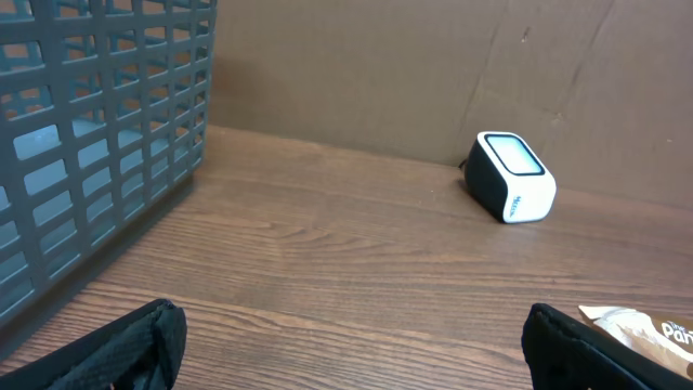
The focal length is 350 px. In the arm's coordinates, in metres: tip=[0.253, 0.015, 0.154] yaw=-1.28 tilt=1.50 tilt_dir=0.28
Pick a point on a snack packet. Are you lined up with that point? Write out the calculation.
Snack packet: at (653, 334)
Spot straight below the gripper: below the picture
Error right in the picture ≈ 0.292 m
Error up in the picture ≈ 0.138 m
Picture right, in the arm's axes = (cos(yaw), sin(yaw)) = (cos(-1.28), sin(-1.28)) = (0.287, -0.958)
Picture up, in the arm's axes = (-sin(yaw), cos(yaw)) = (0.958, 0.287)
Move = error right × picture right + error up × picture up = 0.292 × (0.287, -0.958) + 0.138 × (0.958, 0.287) = (0.216, -0.240) m
Goal = tip + move = (0.253, 0.015) + (0.216, -0.240) = (0.469, -0.225) m
Distance to move = √(0.216² + (-0.240)²) = 0.323 m
Lined up (within 0.02 m)? 0.323 ≥ 0.02, so no
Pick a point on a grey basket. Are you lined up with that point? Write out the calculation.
Grey basket: at (106, 59)
Spot straight below the gripper: below the picture
Error right in the picture ≈ -0.157 m
Error up in the picture ≈ 0.168 m
Picture right, in the arm's axes = (cos(yaw), sin(yaw)) = (cos(-1.28), sin(-1.28)) = (0.287, -0.958)
Picture up, in the arm's axes = (-sin(yaw), cos(yaw)) = (0.958, 0.287)
Move = error right × picture right + error up × picture up = -0.157 × (0.287, -0.958) + 0.168 × (0.958, 0.287) = (0.116, 0.199) m
Goal = tip + move = (0.253, 0.015) + (0.116, 0.199) = (0.369, 0.214) m
Distance to move = √(0.116² + 0.199²) = 0.230 m
Lined up (within 0.02 m)? 0.230 ≥ 0.02, so no
